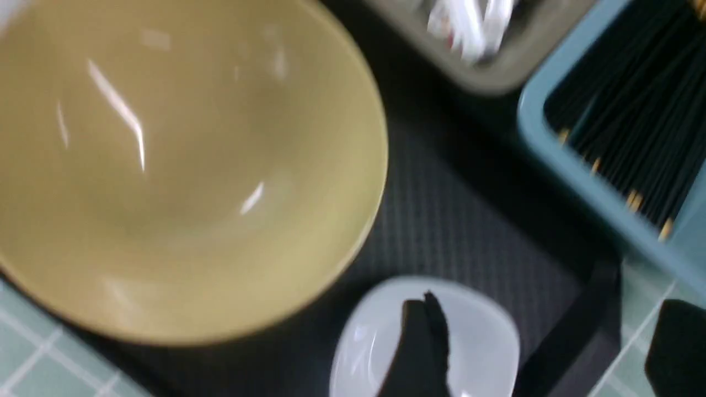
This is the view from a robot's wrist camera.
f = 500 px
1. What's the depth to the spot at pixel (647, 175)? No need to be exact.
42 cm.
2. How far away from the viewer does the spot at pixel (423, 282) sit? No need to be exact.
35 cm.
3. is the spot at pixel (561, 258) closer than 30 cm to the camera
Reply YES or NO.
NO.
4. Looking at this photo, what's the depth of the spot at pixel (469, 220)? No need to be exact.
39 cm.
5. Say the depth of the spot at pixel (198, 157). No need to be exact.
34 cm.
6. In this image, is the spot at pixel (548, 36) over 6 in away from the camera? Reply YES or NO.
YES.
